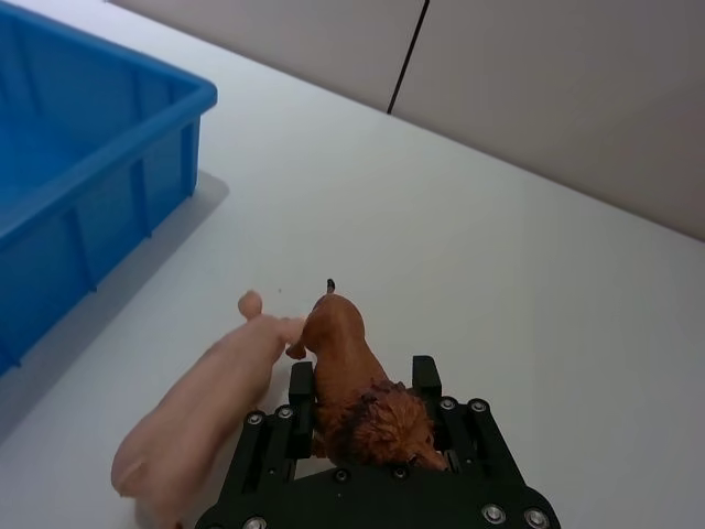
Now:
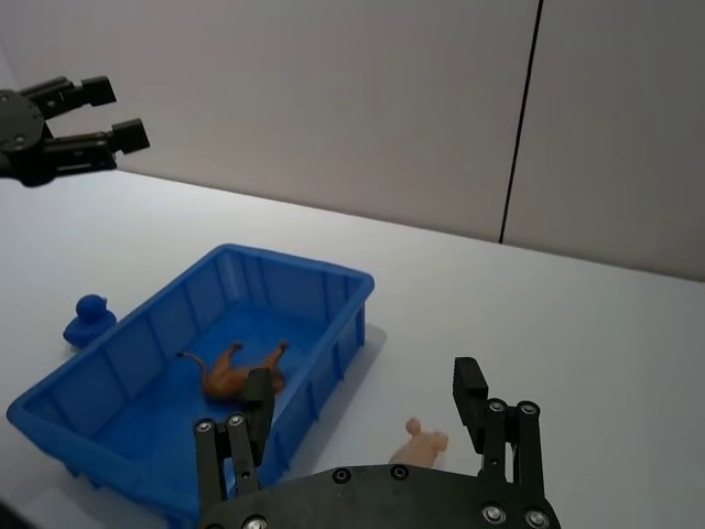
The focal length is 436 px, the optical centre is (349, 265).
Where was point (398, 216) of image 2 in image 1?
[267, 57]
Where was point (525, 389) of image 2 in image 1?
[404, 278]
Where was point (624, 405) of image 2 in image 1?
[509, 305]
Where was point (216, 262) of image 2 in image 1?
out of view
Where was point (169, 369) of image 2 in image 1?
out of view
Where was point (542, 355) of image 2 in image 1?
[426, 241]
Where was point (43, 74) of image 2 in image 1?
out of view
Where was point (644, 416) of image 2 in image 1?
[529, 318]
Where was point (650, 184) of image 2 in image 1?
[567, 69]
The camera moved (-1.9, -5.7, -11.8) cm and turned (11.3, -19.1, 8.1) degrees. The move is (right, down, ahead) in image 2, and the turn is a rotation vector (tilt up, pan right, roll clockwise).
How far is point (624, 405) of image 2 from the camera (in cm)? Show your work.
Match in image 1: (509, 305)
Lens distortion: small
Corrected for the turn = (509, 305) rotated by (-11.3, 19.1, -8.1) degrees = (729, 372)
Parallax in x = 729 - 624 = 105 px
Pixels from centre = 729 - 349 = 380 px
Depth = (focal length * move right - pixels from centre * move ahead) / parallax = (436 * (-1.9) - 380 * (-11.8)) / 105 = (-828.4 - (-4484)) / 105 = 3655.6 / 105 = 34.8 cm
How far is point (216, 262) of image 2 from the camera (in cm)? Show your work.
Match in image 1: out of view, so can't triangulate
Estimated depth ≈ 45.2 cm
